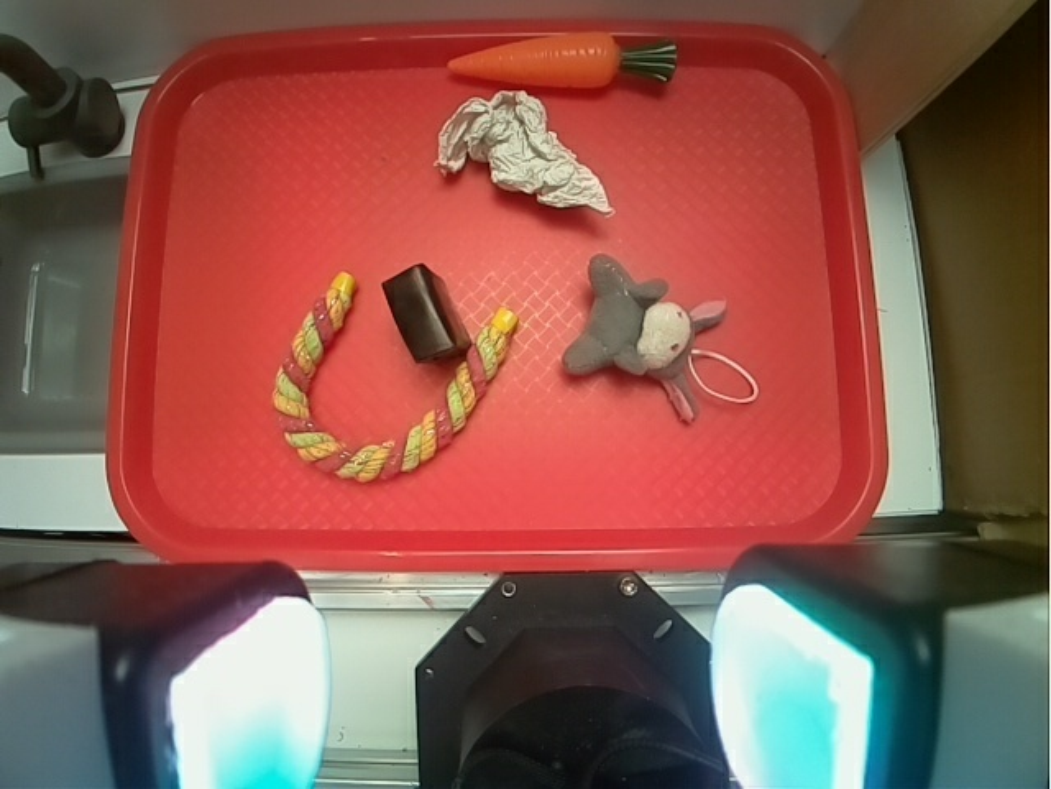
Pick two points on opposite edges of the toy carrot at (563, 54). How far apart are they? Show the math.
Actual span ≈ 3.0 cm
Endpoints: (563, 35), (563, 89)
Span in the image = 89 - 35 = 54 px
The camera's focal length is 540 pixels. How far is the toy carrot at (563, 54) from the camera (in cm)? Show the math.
Depth = focal length × actual span / span in the image = 540 × 3.0 / 54 = 30.0 cm
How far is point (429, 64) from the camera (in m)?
0.32
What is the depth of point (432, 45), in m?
0.31
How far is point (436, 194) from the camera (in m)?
0.31
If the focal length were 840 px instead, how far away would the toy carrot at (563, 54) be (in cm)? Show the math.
Depth = focal length × actual span / span in the image = 840 × 3.0 / 54 = 46.7 cm
